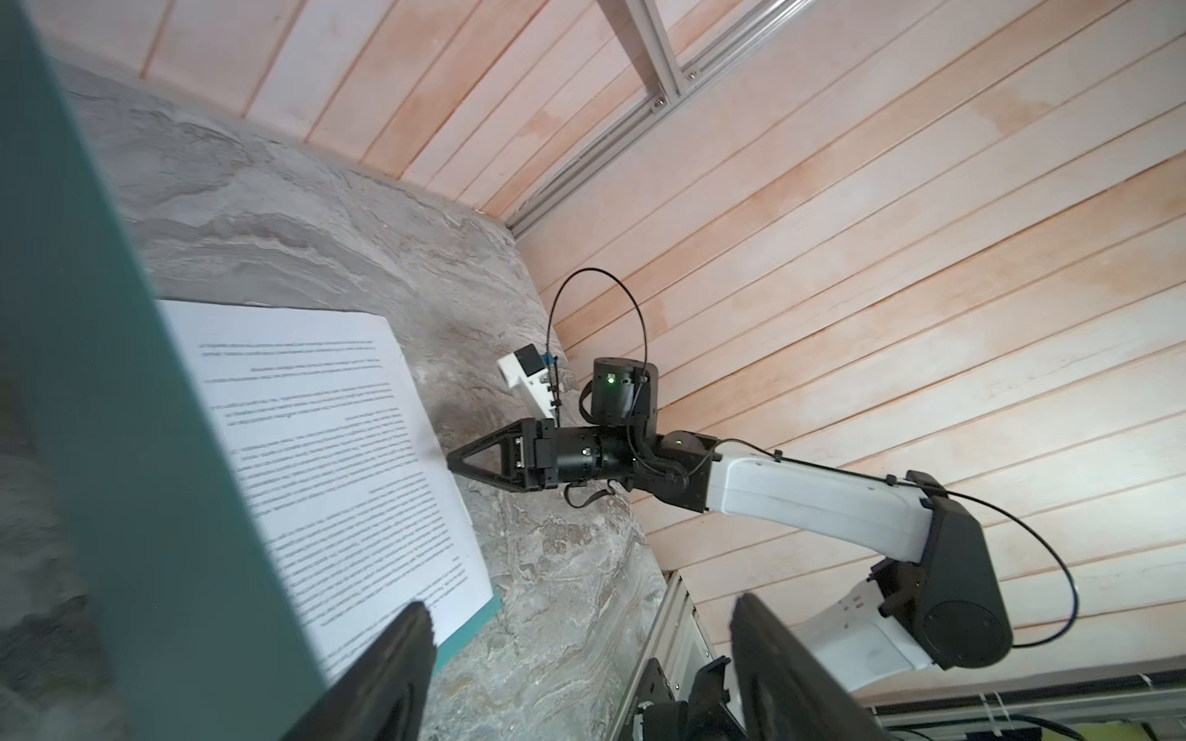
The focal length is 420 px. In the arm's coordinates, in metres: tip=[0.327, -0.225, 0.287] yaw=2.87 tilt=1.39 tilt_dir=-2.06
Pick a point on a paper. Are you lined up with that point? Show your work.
Paper: at (302, 379)
Spot straight below the gripper: below the image
Gap right in the image ≈ -0.040 m
Gap up in the image ≈ 0.226 m
Image right, in the arm's axes = (cos(yaw), sin(yaw)) = (cos(2.87), sin(2.87)) = (-0.963, 0.268)
Image up, in the arm's axes = (-sin(yaw), cos(yaw)) = (-0.268, -0.963)
Move = gap right × image right + gap up × image up = -0.040 × (-0.963, 0.268) + 0.226 × (-0.268, -0.963) = (-0.022, -0.228) m
Target = tip + move = (0.327, -0.225) + (-0.022, -0.228) = (0.305, -0.453) m
Length of the move = √((-0.022)² + (-0.228)²) = 0.229 m
Lined up (within 0.02 m)? 0.229 ≥ 0.02, so no
